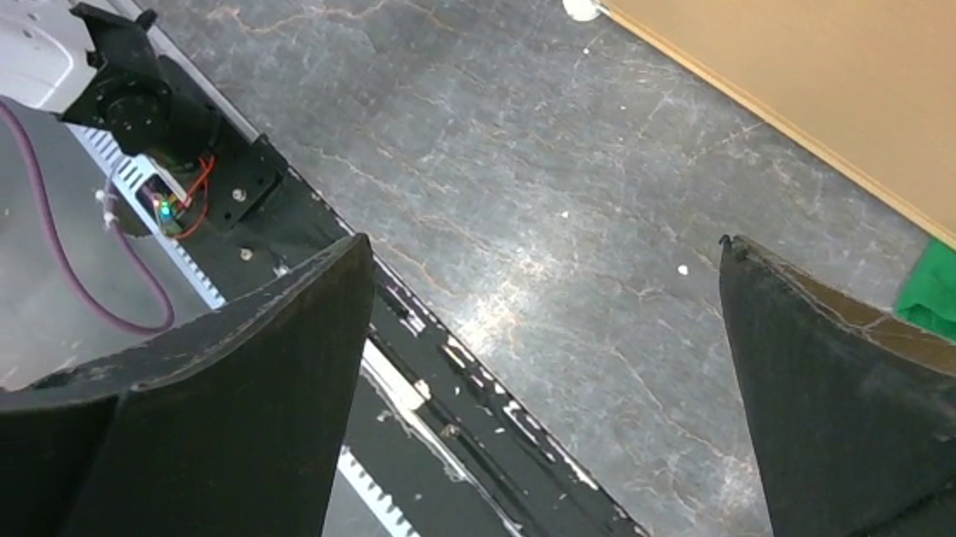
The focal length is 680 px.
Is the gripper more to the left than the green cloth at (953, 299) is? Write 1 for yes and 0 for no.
1
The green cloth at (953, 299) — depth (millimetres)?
427
